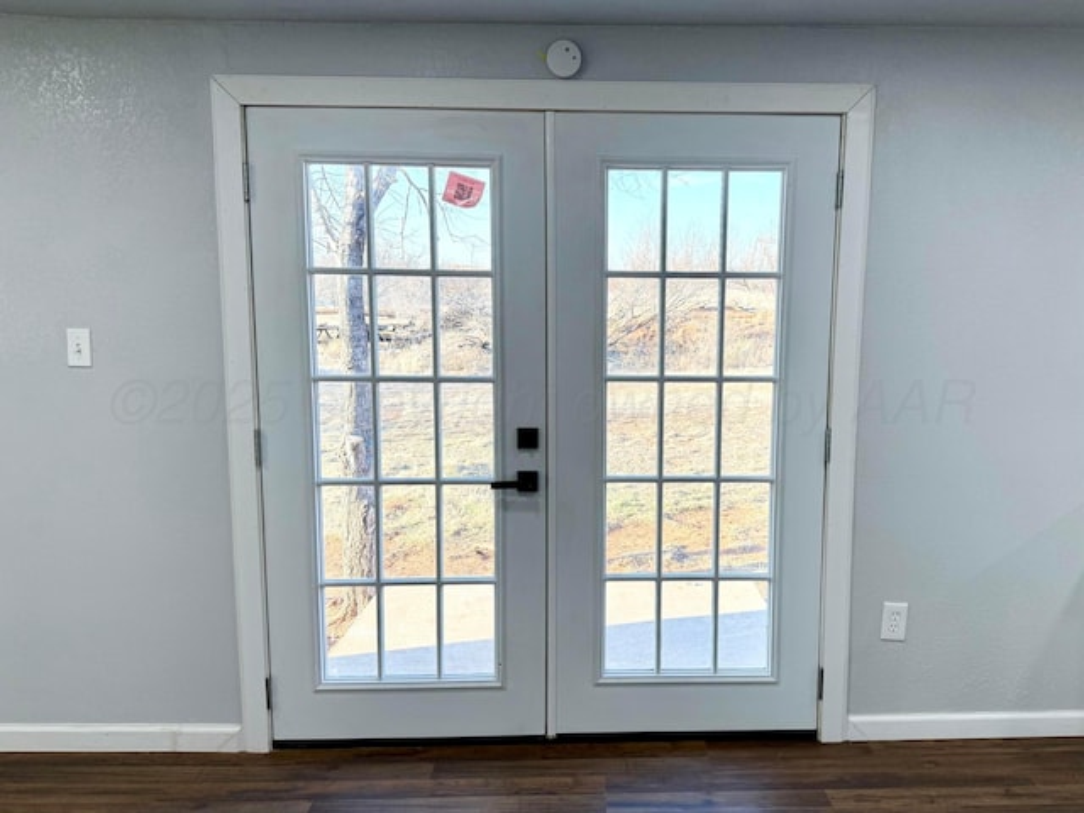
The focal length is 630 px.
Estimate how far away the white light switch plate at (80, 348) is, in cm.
190.5
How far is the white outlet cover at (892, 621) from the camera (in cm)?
203.5
